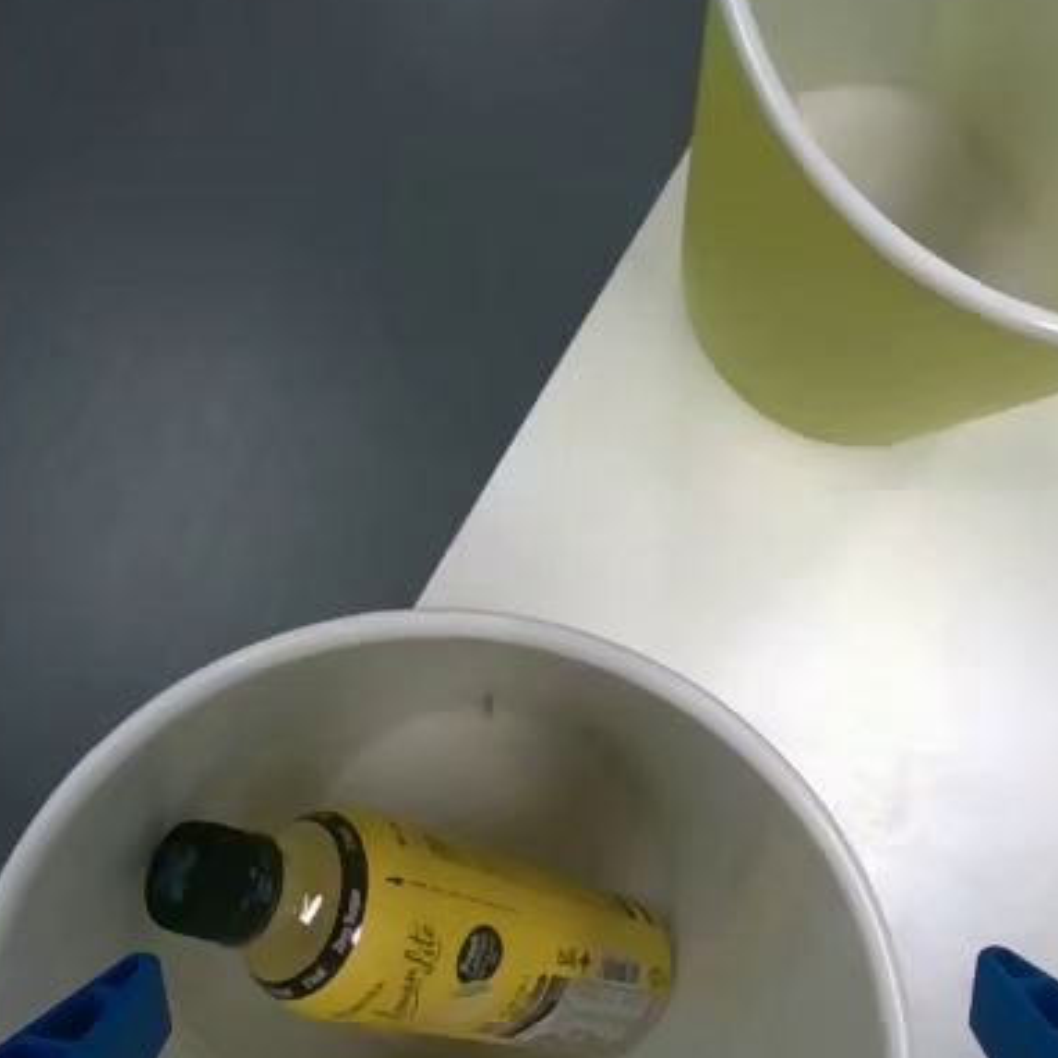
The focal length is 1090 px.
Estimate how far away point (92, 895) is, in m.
0.258
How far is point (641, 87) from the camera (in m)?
0.469
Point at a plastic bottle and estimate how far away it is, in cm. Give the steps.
Location: (433, 945)
Edges: (392, 1031), (425, 831)
Size in the image = sqrt((425 - 392)^2 + (1031 - 831)^2) = 203 px
Real size: about 6.1 cm
Depth = focal length * real size / size in the image = 1090 * 6.1 / 203 = 32.8 cm
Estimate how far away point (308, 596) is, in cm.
46.7
